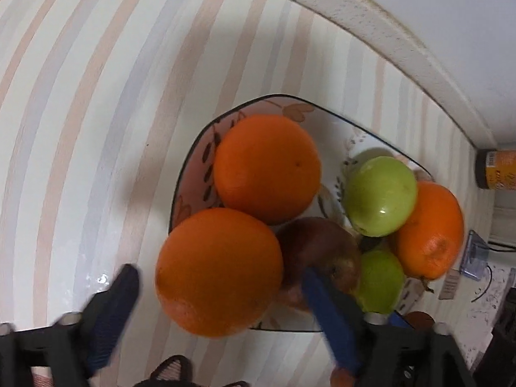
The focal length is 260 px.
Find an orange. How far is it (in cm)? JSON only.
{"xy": [266, 161], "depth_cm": 12.0}
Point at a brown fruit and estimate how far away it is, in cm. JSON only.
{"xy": [312, 242], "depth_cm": 13.1}
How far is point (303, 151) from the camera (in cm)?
12.5
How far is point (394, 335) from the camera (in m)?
0.061
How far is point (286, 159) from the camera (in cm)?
12.1
